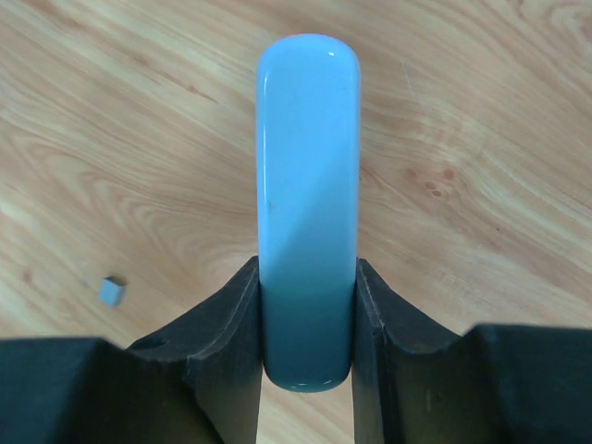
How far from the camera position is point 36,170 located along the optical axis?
0.263 meters

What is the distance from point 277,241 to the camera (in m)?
0.112

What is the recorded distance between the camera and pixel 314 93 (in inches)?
4.14

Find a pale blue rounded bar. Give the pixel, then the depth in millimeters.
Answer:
(306, 157), 108 millimeters

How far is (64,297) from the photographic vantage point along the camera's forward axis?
26.3 cm

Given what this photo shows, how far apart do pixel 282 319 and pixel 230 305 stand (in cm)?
2.3

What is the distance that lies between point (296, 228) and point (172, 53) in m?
0.177

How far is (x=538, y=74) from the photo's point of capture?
193 millimetres

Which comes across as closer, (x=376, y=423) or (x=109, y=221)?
(x=376, y=423)

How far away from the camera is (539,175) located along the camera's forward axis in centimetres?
19.5

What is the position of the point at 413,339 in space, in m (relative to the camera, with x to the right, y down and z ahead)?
(0.022, 0.022, 0.073)

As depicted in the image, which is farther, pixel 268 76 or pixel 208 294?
pixel 208 294

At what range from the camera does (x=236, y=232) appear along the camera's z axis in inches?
9.20

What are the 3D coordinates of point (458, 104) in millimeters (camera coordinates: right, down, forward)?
(84, -61, 202)

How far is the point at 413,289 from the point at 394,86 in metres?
0.109

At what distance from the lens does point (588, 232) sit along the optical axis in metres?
0.192

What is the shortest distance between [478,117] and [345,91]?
127 mm

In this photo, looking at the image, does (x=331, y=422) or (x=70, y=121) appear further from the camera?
(x=70, y=121)
